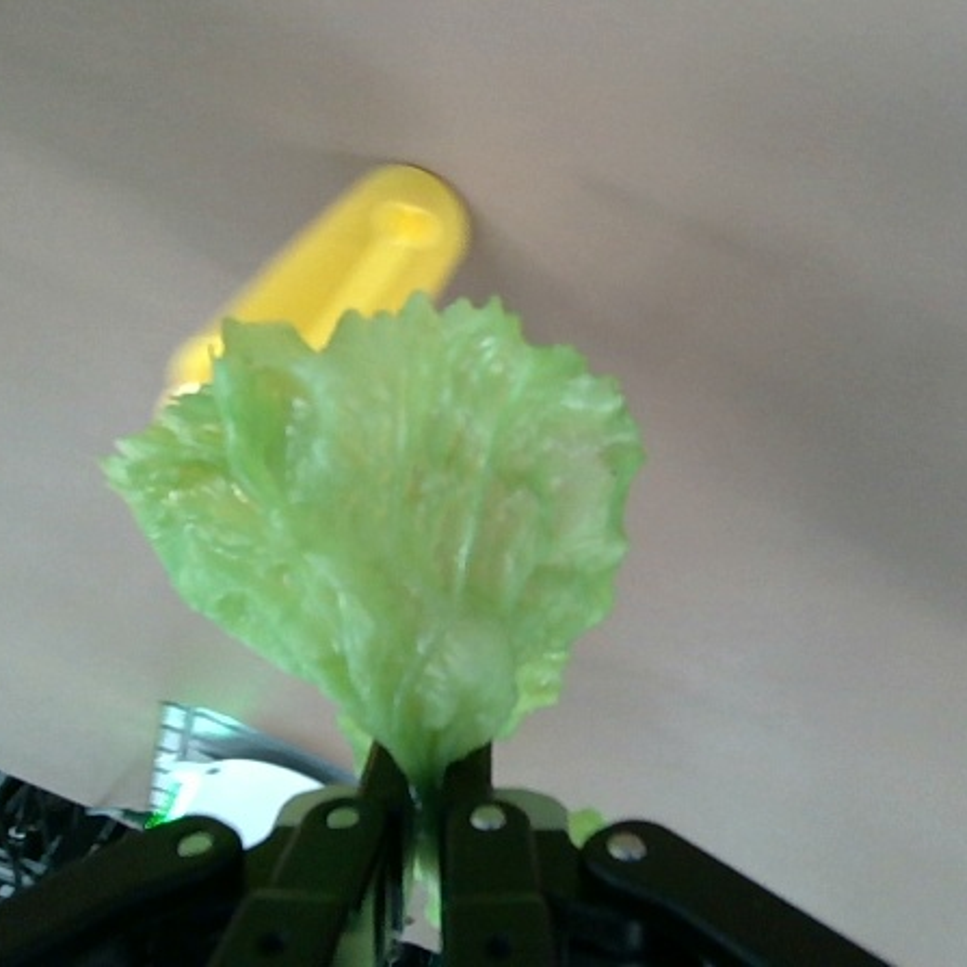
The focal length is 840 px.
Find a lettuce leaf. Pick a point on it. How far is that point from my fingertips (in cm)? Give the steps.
Where the fingertips would meet: pixel (441, 756), depth: about 16.4 cm
Lettuce leaf: pixel (388, 502), depth: about 13.5 cm
Forward = object depth - fingertip depth = 13.5 - 16.4 = -2.9 cm
Right of the fingertips: about -0.7 cm
Down from the fingertips: about -5.2 cm
Distance = sqrt(forward^2 + right^2 + down^2) = sqrt((-2.9)^2 + (-0.7)^2 + (-5.2)^2) = 6.0 cm
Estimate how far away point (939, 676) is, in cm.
41.4
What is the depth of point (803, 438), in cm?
34.5
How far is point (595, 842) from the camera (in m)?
0.111
